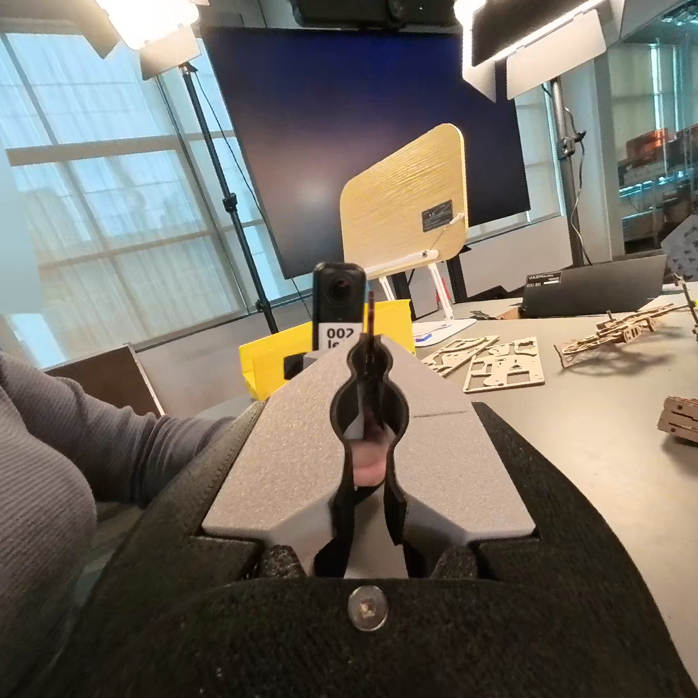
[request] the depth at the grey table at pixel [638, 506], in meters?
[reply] approximately 0.187 meters
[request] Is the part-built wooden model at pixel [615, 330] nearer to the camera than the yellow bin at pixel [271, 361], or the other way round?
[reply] the part-built wooden model
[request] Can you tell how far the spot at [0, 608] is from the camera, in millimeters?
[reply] approximately 173 millimeters
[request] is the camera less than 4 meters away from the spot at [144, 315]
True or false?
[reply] true
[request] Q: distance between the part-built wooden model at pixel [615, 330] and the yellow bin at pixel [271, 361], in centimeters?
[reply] approximately 44.1 centimeters
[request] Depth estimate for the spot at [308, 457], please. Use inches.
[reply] approximately 3.1 inches
